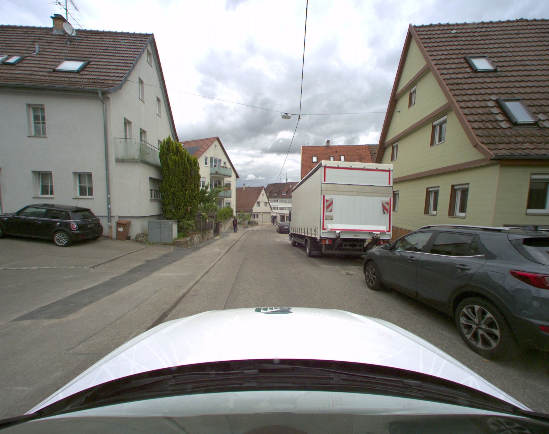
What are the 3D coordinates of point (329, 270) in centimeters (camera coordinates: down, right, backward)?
(167, 171, -711)

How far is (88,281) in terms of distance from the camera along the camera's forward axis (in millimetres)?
5325

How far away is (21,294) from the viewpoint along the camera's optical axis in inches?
172

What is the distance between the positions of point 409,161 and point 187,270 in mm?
11318

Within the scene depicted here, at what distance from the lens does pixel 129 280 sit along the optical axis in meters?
5.49

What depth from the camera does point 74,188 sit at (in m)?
10.2

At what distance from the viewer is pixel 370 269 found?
534 cm

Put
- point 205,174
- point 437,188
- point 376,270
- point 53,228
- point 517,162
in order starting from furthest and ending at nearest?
point 205,174, point 437,188, point 53,228, point 517,162, point 376,270

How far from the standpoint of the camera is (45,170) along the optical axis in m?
10.0

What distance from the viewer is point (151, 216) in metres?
12.0

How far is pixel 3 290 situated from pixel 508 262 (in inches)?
339

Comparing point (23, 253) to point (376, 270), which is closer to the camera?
point (376, 270)

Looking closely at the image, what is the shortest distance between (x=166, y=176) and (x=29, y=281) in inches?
316

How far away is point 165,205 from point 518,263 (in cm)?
1350

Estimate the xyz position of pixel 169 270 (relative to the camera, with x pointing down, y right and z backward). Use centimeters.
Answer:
(157, -316, -665)

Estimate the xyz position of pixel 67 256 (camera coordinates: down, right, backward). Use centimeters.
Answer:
(131, -698, -741)

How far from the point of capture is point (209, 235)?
56.0 feet

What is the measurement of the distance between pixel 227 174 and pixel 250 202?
94.0ft

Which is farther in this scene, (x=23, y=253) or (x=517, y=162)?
(x=23, y=253)

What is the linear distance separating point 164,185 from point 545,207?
14853 millimetres

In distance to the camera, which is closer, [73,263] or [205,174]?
[73,263]

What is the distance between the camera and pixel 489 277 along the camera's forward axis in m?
2.61

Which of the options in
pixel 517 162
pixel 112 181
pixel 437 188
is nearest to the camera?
pixel 517 162
